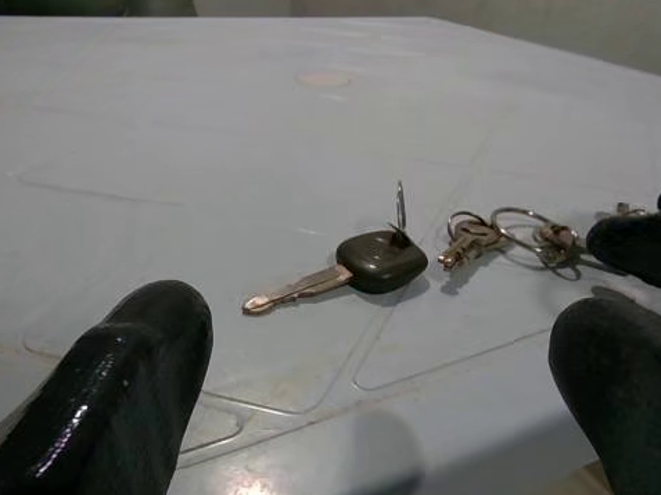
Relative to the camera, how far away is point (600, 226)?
0.23m

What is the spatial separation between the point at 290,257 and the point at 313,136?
16.5 centimetres

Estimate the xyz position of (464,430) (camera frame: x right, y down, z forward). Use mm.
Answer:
(39, 53, 160)

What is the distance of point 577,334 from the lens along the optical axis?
0.09 m

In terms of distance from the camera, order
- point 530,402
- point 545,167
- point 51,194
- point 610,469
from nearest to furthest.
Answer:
1. point 610,469
2. point 530,402
3. point 51,194
4. point 545,167

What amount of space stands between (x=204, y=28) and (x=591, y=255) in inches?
25.33

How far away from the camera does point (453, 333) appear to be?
0.20 meters

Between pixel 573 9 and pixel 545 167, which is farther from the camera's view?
pixel 573 9

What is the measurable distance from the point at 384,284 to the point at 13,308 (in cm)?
13.6

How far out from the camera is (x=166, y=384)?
0.264 feet

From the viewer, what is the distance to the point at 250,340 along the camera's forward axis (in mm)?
192

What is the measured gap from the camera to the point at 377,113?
1.453 feet

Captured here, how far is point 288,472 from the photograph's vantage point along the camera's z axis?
14.6 cm

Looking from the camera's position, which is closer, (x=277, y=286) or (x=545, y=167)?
(x=277, y=286)

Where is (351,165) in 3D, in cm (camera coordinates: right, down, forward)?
(1.3, -4.8, 33.8)

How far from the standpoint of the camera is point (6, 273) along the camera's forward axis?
22.1cm

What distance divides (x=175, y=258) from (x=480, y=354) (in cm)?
12.8

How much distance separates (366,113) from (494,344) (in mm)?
285

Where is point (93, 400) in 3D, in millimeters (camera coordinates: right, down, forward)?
(-27, 17, 65)

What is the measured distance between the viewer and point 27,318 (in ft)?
0.65

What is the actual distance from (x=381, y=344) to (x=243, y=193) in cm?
13.7

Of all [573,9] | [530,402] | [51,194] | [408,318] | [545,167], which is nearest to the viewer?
[530,402]

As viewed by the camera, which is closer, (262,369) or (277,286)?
(262,369)
